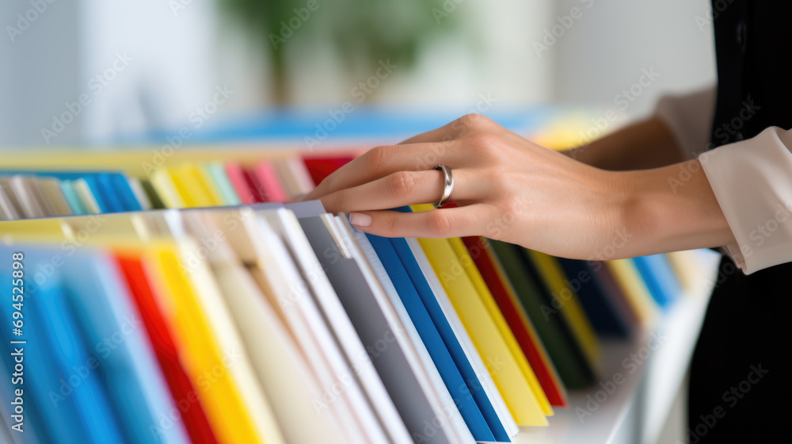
The green folder @ (545, 316) and the blue folder @ (659, 278) differ in depth, and the closer of them is the green folder.
The range from the camera to the yellow folder @ (484, 333) is 35.1 cm.
